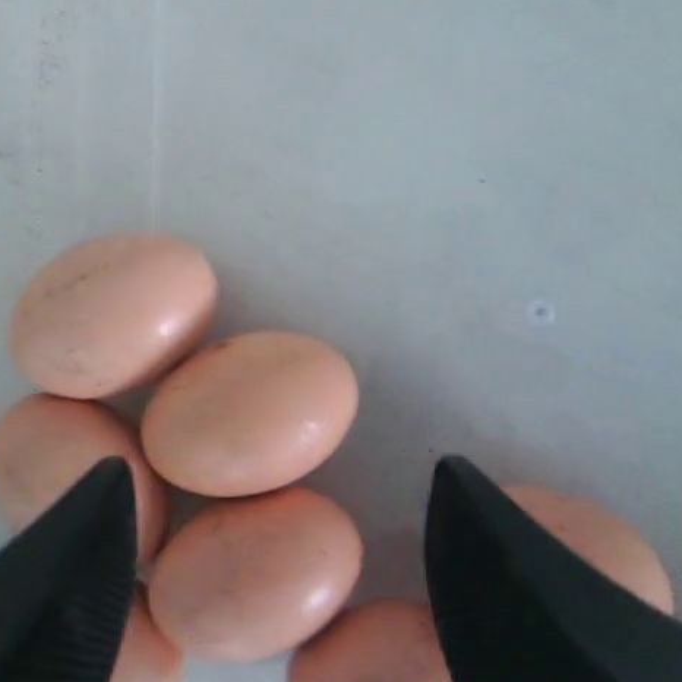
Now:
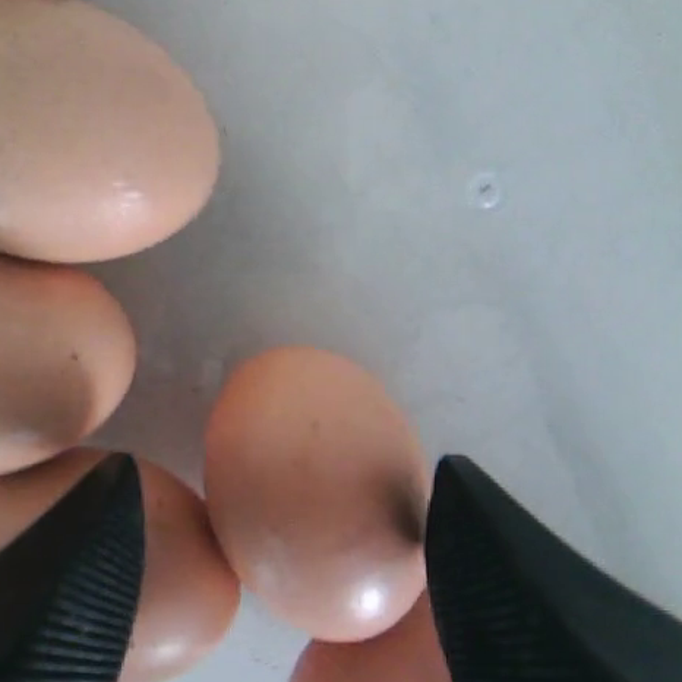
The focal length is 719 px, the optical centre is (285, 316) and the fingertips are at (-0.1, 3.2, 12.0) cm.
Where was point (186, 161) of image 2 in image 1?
[334, 387]
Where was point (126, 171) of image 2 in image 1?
[304, 414]
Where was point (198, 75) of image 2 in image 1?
[319, 334]
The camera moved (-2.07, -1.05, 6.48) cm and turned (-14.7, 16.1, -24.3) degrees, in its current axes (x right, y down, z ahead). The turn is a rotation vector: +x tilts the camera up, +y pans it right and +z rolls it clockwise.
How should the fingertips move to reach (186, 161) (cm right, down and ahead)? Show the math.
In image 1: (334, 387)
Lens distortion: small
Without the rotation = (334, 387) rotated by (14.7, -16.1, 24.3) degrees = (139, 176)
Parallax in x = 139 - 186 = -47 px
Pixels from centre = 139 - 285 = -146 px
Depth = (focal length * move right - pixels from centre * move ahead) / parallax = (719 * (-2.07) - (-146) * 6.48) / (-47) = (-1488.33 - (-946.08)) / (-47) = -542.25 / (-47) = 11.5 cm
Right of the camera = (x - centre x) * depth / focal length = (186 - 285) * 11.5 / 719 = -1.6 cm
Down from the camera = (y - centre y) * depth / focal length = (161 - 316) * 11.5 / 719 = -2.5 cm
From the fingertips = (right, down, depth) - fingertips = (-1.6, -2.5, 11.5) - (-0.1, 3.2, 12.0) = (-1.5, -5.7, -0.5) cm
Between the fingers? no
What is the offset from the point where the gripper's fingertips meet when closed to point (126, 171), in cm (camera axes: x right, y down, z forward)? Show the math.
In image 1: (304, 414)
Lens distortion: small
Without the rotation = (304, 414) rotated by (14.7, -16.1, 24.3) degrees = (99, 188)
Parallax in x = 99 - 126 = -27 px
Pixels from centre = 99 - 285 = -186 px
Depth = (focal length * move right - pixels from centre * move ahead) / parallax = (719 * (-2.07) - (-186) * 6.48) / (-27) = (-1488.33 - (-1205.28)) / (-27) = -283.05 / (-27) = 10.5 cm
Right of the camera = (x - centre x) * depth / focal length = (126 - 285) * 10.5 / 719 = -2.3 cm
Down from the camera = (y - centre y) * depth / focal length = (171 - 316) * 10.5 / 719 = -2.1 cm
From the fingertips = (right, down, depth) - fingertips = (-2.3, -2.1, 10.5) - (-0.1, 3.2, 12.0) = (-2.2, -5.3, -1.5) cm
Between the fingers? no
